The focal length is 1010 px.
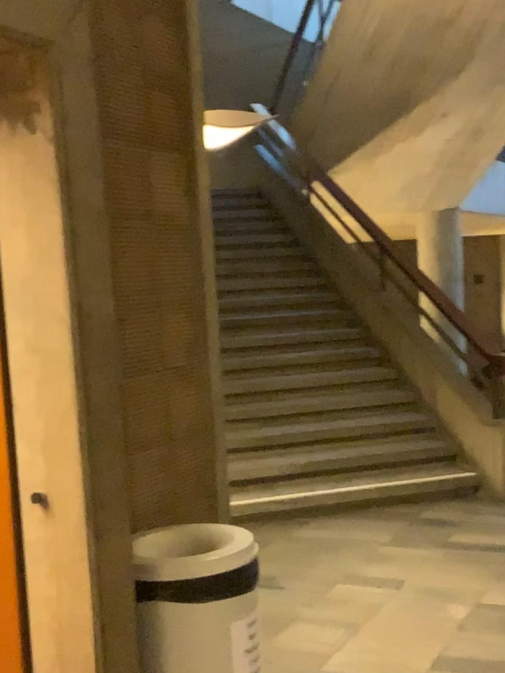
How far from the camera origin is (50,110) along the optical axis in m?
2.47

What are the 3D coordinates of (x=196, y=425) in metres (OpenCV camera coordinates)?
(-0.20, 0.32, 3.65)

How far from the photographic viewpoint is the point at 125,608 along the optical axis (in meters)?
2.62

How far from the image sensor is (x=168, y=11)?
11.7 ft

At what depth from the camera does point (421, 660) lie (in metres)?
3.77

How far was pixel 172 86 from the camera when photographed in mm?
3602

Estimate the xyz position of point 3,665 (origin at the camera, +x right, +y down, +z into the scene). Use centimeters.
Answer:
(-65, 86, 265)

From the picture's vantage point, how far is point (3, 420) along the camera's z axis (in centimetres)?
258

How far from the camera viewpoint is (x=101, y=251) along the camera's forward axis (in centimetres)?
260

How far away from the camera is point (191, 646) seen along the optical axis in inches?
112

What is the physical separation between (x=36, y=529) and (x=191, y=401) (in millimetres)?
1122

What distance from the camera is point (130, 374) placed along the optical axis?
3584 mm

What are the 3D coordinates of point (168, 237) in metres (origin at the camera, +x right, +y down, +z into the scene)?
(-0.30, -0.35, 3.59)
